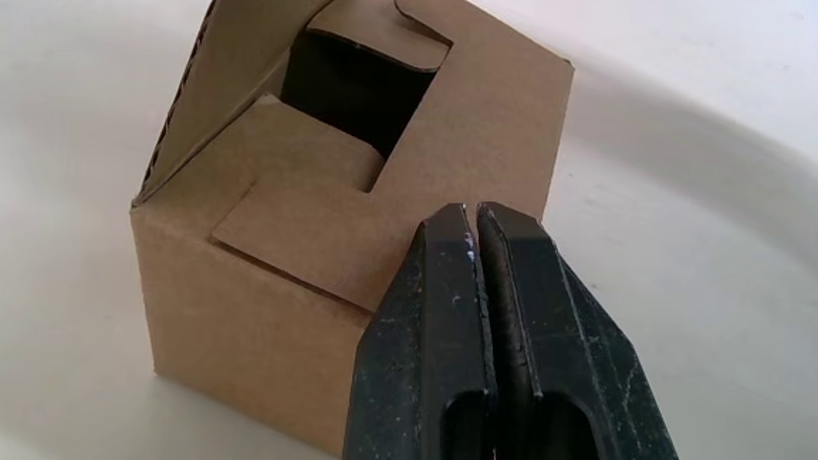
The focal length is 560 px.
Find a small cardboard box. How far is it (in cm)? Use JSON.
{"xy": [318, 61], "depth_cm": 14.2}
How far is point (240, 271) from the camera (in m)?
0.092
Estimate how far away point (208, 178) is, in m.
0.098
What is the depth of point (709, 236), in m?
0.244
